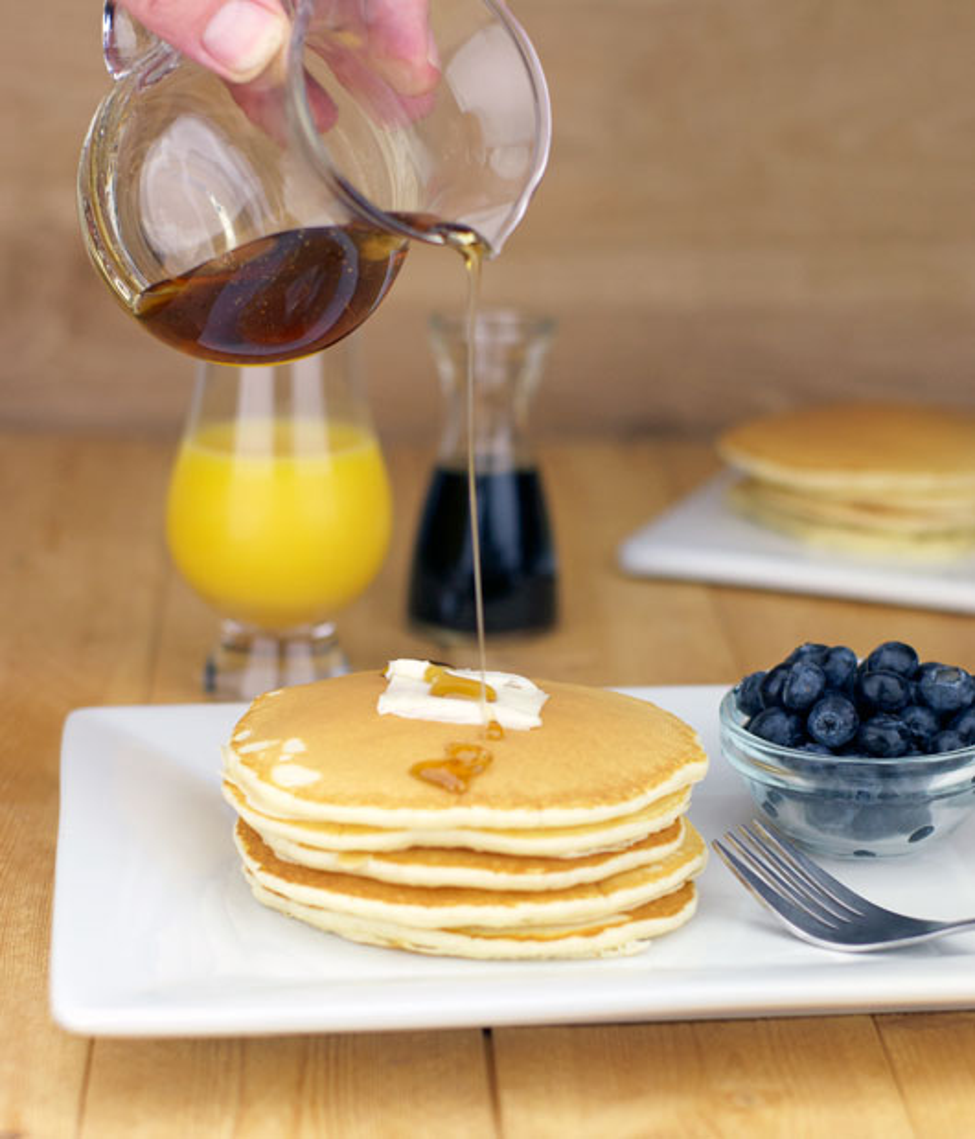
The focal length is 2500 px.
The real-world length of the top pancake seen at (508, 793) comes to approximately 11 centimeters.
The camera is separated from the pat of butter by 60 centimeters.
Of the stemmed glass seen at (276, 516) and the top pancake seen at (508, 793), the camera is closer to the top pancake.
